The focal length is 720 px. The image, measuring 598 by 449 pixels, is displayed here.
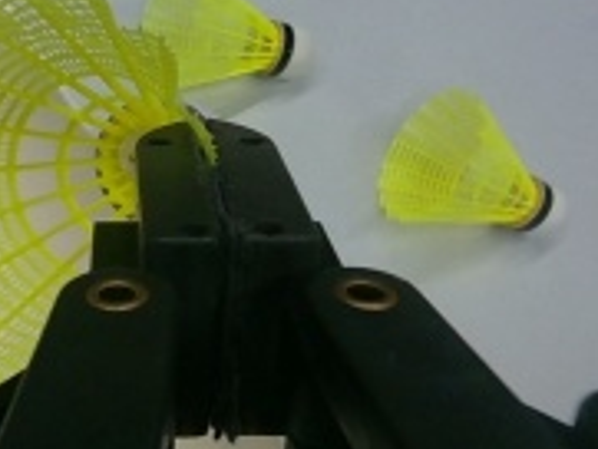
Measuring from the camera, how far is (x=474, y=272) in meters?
0.360

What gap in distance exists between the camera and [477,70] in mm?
406

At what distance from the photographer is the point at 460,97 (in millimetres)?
334

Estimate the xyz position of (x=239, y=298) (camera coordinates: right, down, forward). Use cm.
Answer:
(-0.8, 0.9, 8.8)

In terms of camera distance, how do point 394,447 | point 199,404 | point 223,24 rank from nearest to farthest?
point 394,447 < point 199,404 < point 223,24

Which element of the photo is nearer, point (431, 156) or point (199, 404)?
point (199, 404)

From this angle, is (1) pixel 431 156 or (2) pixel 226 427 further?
(1) pixel 431 156

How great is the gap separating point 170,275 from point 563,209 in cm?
30.7

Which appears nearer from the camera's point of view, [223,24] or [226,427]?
[226,427]

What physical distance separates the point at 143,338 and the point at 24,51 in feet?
0.301

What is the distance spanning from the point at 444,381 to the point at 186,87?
0.979 feet

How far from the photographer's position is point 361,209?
1.160 ft

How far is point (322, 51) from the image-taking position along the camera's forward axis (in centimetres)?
38.1

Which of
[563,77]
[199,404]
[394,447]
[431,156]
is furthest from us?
[563,77]

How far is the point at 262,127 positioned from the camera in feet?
1.159

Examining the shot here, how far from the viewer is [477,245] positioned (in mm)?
366

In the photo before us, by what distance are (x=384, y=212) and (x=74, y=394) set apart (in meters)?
0.301

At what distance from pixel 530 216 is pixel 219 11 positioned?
168 mm

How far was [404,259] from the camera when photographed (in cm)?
35.1

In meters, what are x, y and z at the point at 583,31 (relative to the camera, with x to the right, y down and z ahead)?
(0.154, -0.108, 0.438)

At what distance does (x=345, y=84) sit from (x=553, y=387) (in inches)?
6.75

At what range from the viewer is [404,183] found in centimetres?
35.8

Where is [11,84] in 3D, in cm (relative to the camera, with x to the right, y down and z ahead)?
(-5.9, -2.9, 13.9)
